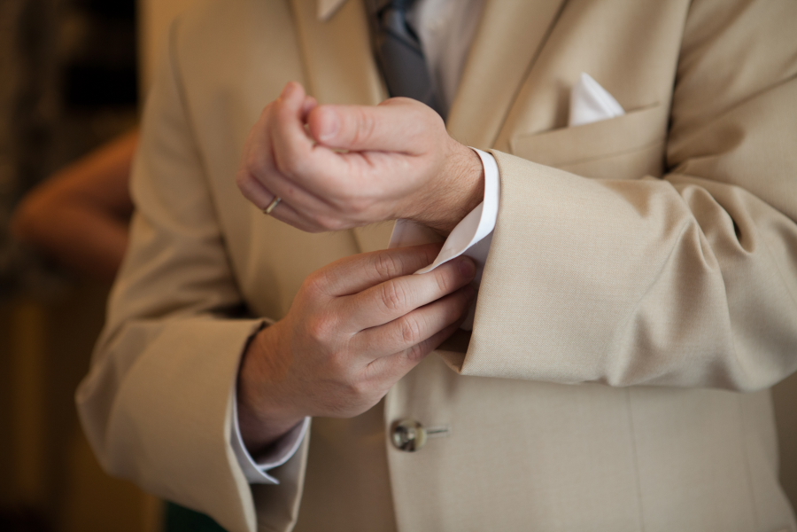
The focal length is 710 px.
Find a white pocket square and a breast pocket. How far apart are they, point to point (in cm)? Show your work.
White pocket square: at (591, 103), depth: about 48.4 cm
Breast pocket: at (602, 145), depth: about 49.1 cm
Difference across the image: about 2.9 cm
Depth difference = 49.1 - 48.4 = 0.7 cm
Distance = sqrt(difference across the image^2 + depth difference^2) = sqrt(2.9^2 + 0.7^2) = 3.0 cm
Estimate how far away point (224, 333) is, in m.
0.527
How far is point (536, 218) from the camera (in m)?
0.393
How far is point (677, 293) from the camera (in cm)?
42.5
